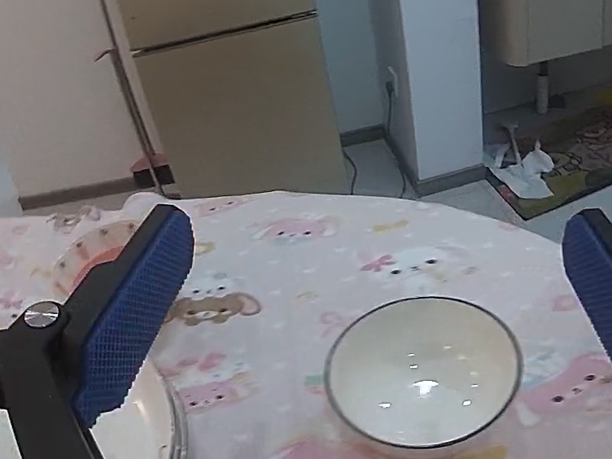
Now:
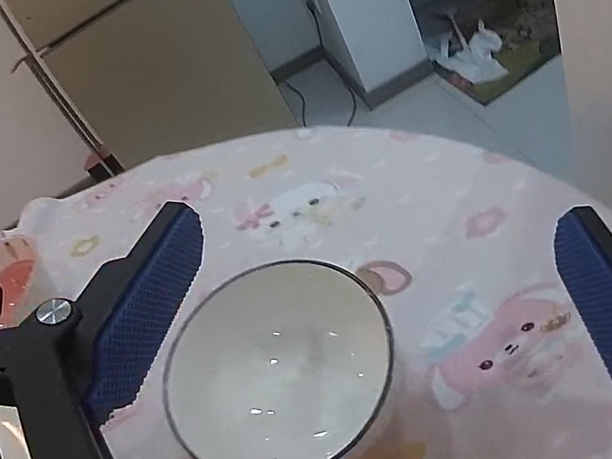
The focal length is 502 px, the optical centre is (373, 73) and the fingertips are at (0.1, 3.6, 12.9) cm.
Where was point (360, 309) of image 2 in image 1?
[495, 337]
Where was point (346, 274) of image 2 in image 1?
[486, 312]
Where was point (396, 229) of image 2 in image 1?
[498, 294]
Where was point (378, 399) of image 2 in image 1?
[503, 404]
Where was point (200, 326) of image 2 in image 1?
[360, 332]
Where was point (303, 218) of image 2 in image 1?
[421, 272]
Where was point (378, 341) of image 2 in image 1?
[509, 358]
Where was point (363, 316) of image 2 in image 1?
[497, 341]
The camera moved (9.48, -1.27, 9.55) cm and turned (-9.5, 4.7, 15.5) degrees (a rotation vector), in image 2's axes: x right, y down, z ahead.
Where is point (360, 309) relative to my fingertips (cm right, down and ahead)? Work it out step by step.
Same point in image 1: (495, 337)
Lens distortion: too large to triangulate
Depth ≈ 21.2 cm
Right of the camera ≈ -0.6 cm
Down from the camera ≈ 10.9 cm
From the fingertips = (right, down, depth) − fingertips = (-0.6, 10.9, 21.2) − (0.1, 3.6, 12.9) = (-0.7, 7.3, 8.3) cm
Between the fingers? no
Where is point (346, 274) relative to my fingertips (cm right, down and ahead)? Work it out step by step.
Same point in image 1: (486, 312)
Lens distortion: too large to triangulate
Depth ≈ 22.7 cm
Right of the camera ≈ -1.3 cm
Down from the camera ≈ 9.7 cm
From the fingertips = (right, down, depth) − fingertips = (-1.3, 9.7, 22.7) − (0.1, 3.6, 12.9) = (-1.4, 6.1, 9.8) cm
Between the fingers? no
